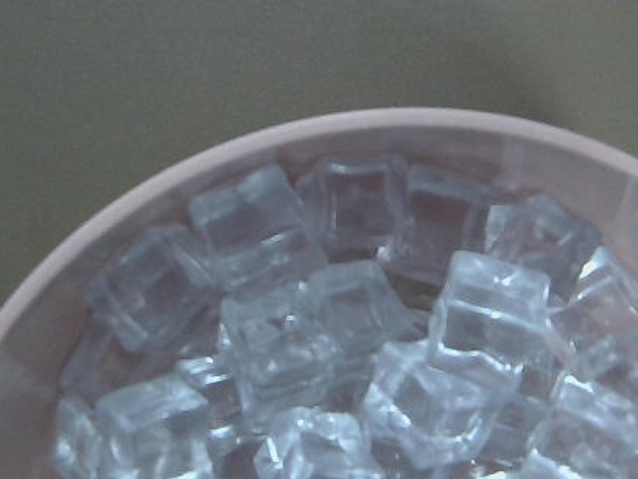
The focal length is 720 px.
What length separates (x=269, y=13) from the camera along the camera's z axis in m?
0.23

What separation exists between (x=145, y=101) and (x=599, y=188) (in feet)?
0.45

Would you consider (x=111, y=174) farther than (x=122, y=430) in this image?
Yes

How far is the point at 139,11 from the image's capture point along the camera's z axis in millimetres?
222

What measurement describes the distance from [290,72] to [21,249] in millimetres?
104

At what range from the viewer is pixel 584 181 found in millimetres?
175

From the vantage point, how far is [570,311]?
0.594 ft

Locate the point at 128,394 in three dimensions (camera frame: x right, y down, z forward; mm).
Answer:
(-47, 38, 180)

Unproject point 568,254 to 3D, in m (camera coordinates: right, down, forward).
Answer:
(0.061, 0.003, 0.179)

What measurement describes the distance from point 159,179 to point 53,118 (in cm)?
8.4

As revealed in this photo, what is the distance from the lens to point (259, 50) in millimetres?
227

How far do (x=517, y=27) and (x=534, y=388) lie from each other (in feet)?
0.38

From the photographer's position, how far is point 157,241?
0.17 m

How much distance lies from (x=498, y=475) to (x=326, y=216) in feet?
0.26

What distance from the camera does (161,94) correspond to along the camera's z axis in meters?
0.23

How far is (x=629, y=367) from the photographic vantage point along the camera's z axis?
0.19 metres

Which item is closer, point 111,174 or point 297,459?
point 297,459

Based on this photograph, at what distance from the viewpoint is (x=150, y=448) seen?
0.18 m

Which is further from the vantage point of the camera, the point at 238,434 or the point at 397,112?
the point at 397,112

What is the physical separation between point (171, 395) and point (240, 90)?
100mm

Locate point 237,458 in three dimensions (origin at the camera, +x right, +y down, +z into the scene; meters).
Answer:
(-0.021, 0.055, 0.184)
